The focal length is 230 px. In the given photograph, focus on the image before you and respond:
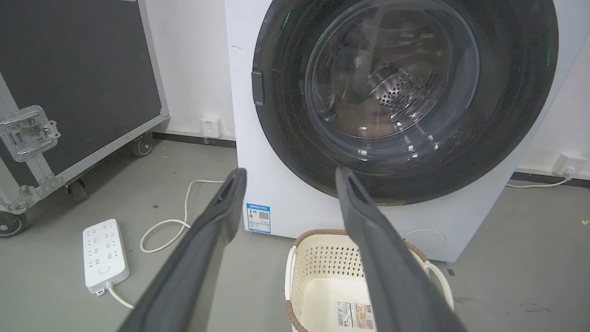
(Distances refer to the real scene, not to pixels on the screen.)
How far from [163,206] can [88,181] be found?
1.409 feet

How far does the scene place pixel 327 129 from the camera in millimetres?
514

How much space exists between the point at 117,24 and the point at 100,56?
0.516ft

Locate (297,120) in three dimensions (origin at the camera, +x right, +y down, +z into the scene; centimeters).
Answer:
(0.7, -8.5, 47.2)

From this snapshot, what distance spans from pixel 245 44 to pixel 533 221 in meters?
1.15

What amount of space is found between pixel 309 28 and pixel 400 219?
1.600 ft

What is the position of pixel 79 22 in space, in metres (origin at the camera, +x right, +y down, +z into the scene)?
(-0.688, -0.449, 0.679)

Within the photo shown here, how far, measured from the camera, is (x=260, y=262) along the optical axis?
64.3 centimetres

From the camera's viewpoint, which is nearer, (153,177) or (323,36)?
(323,36)

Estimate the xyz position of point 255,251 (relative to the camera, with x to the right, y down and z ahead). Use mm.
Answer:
(-114, 270, 672)

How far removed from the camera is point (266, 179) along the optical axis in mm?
581

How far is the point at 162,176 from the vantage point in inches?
39.10

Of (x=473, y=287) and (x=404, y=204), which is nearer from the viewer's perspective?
(x=404, y=204)

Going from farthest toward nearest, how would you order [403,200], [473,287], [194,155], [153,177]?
[194,155] → [153,177] → [473,287] → [403,200]

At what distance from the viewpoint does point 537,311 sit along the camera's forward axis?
53.0cm

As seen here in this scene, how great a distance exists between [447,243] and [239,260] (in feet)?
1.87

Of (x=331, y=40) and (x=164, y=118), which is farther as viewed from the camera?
(x=164, y=118)

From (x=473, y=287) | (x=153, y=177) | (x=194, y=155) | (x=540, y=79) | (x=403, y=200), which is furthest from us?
(x=194, y=155)

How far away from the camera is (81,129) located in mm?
741

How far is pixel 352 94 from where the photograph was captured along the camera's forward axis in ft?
1.56

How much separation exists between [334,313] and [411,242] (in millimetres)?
274

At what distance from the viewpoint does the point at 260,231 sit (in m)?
0.69

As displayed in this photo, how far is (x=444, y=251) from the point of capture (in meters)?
0.60
